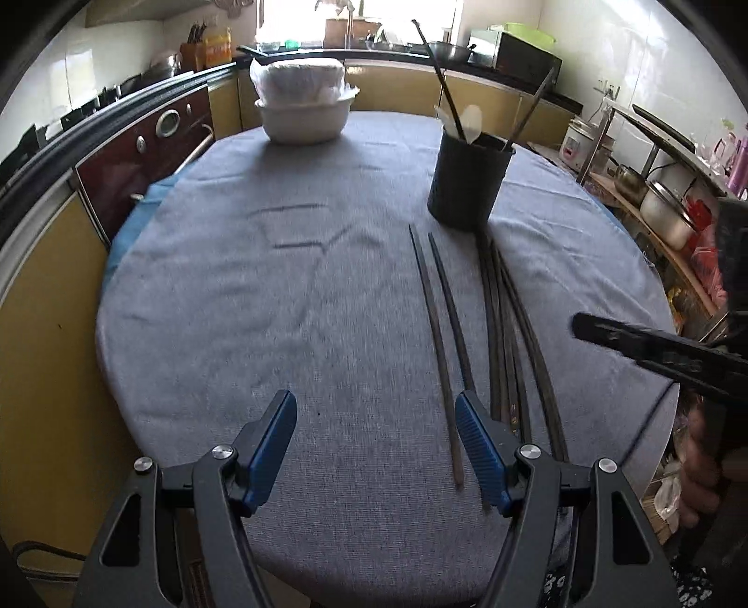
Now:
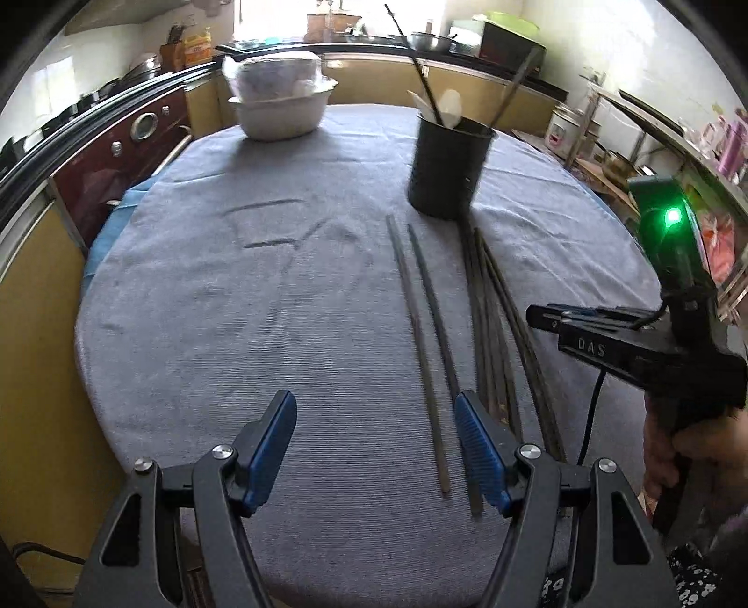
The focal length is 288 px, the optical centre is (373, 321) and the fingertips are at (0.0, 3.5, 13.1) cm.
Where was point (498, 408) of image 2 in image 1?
[510, 409]
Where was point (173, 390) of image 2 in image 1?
[199, 381]
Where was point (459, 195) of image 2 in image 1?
[477, 208]
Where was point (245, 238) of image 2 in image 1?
[271, 239]
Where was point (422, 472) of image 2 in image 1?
[438, 465]
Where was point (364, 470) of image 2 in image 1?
[385, 461]
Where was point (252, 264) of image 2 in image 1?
[279, 265]
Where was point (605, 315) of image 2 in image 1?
[612, 327]
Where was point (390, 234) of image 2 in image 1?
[411, 242]
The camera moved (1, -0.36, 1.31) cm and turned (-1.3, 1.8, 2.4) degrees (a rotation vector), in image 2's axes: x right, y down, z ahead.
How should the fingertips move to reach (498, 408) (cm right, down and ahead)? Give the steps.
Same point in image 1: (510, 409)
Lens distortion: too large to triangulate
Depth by eye ≈ 17.1 cm
Right of the camera ≈ 8.3 cm
Down from the camera ≈ 5.8 cm
From the fingertips = (right, down, depth) - fingertips = (8.3, 5.8, 17.1) - (0.0, 3.5, 13.1) = (8.3, 2.3, 4.0) cm
If I closed now, would that point be between the fingertips? no
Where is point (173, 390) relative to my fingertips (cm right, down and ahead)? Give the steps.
Same point in image 1: (199, 381)
Lens distortion: too large to triangulate
Depth by eye ≈ 15.7 cm
Right of the camera ≈ -13.6 cm
Down from the camera ≈ 4.7 cm
From the fingertips = (right, down, depth) - fingertips = (-13.6, 4.7, 15.7) - (0.0, 3.5, 13.1) = (-13.6, 1.2, 2.6) cm
If I closed now, would that point be between the fingertips? no
